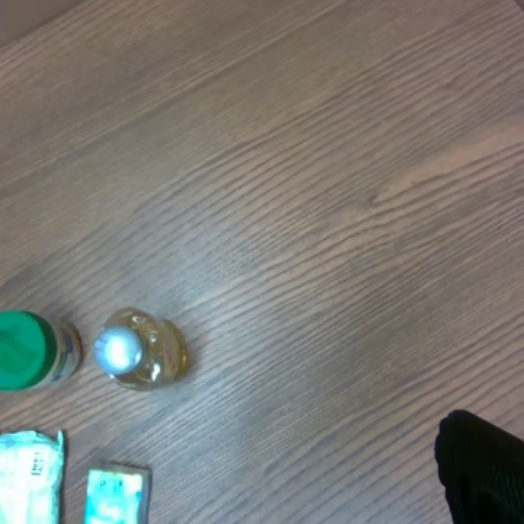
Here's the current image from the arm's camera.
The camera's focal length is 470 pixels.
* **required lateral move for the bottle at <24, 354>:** Left
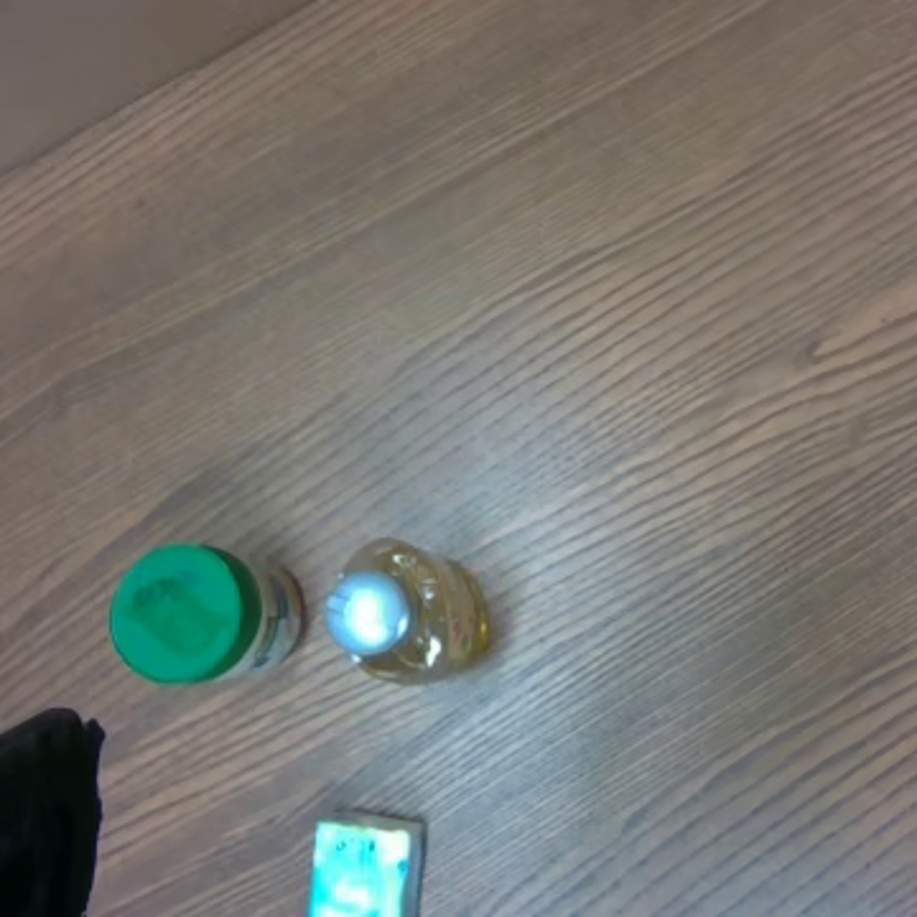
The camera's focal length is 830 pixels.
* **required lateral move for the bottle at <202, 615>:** Left
